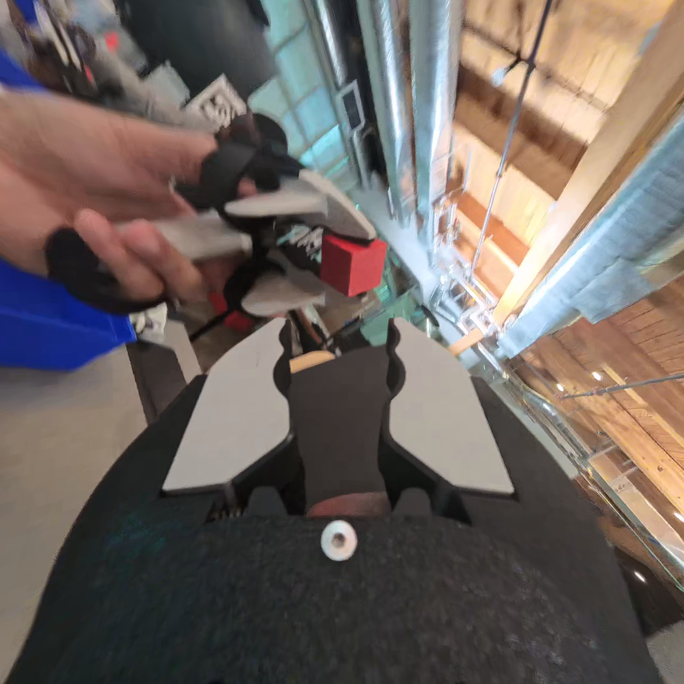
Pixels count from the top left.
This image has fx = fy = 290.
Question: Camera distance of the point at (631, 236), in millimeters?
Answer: The point at (631, 236) sits about 1659 millimeters away.

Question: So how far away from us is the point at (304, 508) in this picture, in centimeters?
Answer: Approximately 36.8 centimeters.

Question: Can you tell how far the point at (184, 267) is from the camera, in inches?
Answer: About 6.4 inches from the camera.

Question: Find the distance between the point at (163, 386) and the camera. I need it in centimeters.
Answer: 55.4 centimeters.

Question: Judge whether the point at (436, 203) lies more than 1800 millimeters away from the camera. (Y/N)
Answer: Y

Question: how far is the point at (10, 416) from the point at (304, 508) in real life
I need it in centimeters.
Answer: ~35.2 centimeters

